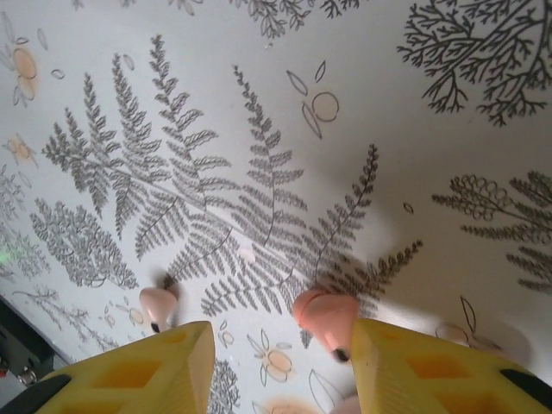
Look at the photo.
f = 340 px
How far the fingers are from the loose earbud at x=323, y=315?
15 mm
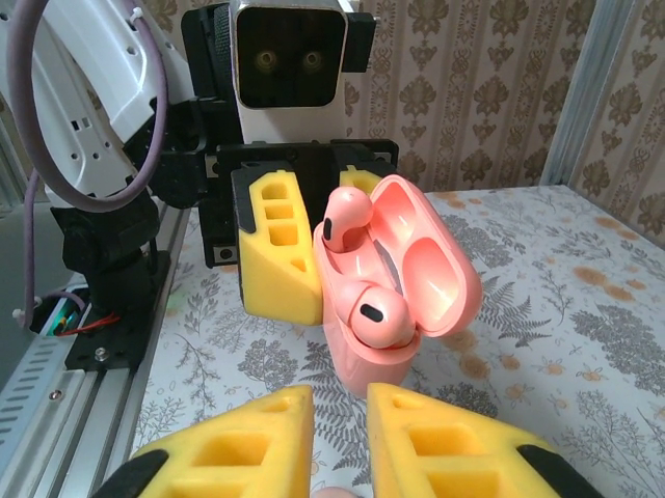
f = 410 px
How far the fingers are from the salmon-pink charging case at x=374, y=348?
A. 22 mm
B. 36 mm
A
